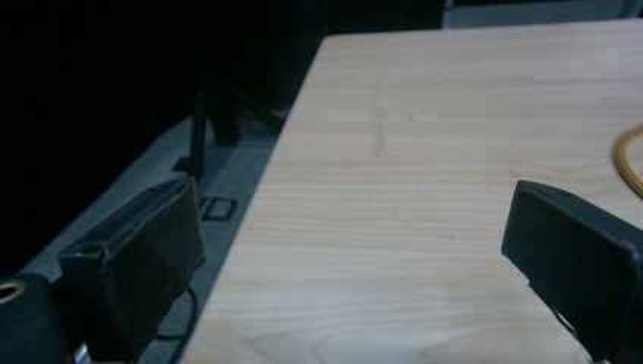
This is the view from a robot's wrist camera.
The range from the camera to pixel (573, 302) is 7 centimeters.
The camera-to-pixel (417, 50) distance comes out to 44 centimeters.
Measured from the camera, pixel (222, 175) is 123 centimeters away.
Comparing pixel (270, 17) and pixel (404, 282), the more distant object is pixel (270, 17).
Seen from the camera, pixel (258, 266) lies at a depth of 18 centimeters.
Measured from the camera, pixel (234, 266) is 18 centimeters away.
